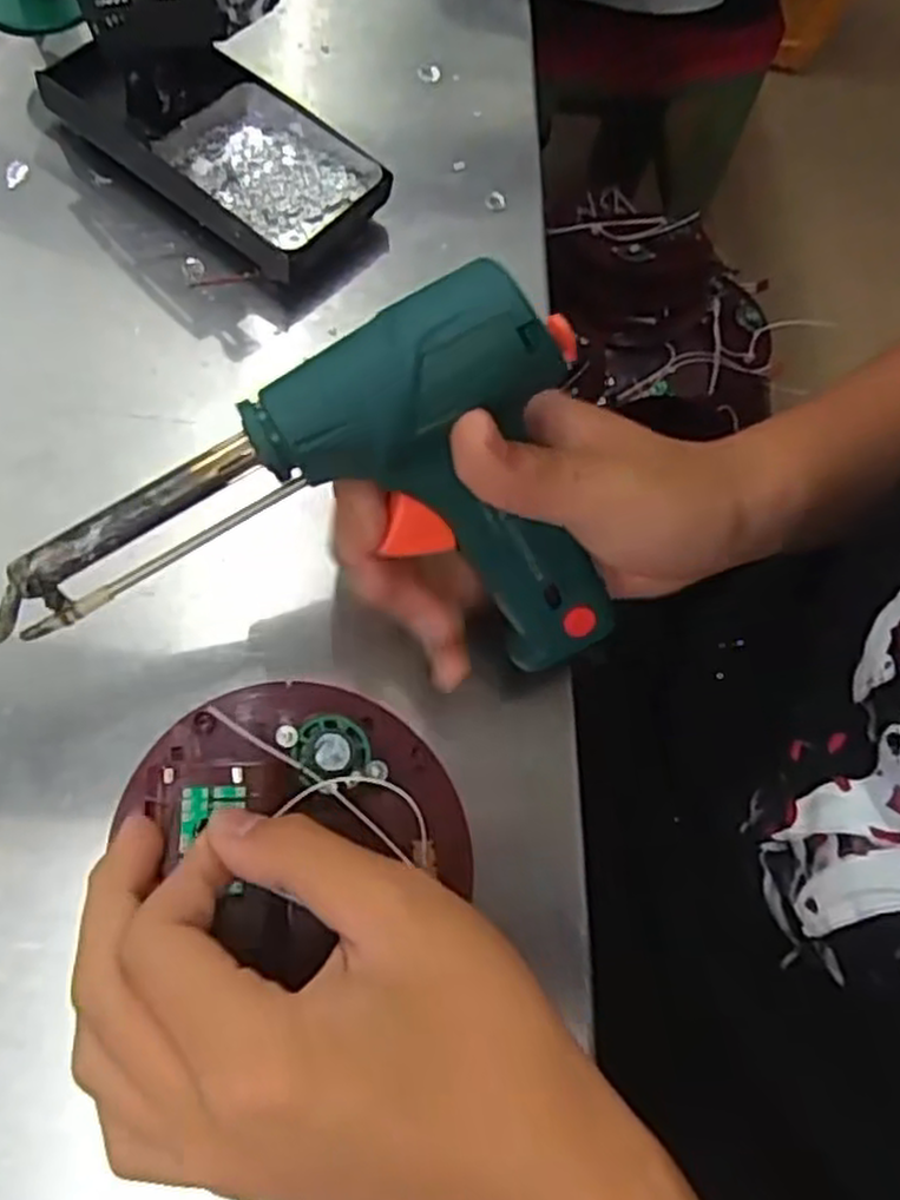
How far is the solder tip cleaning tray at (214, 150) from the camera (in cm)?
41.8
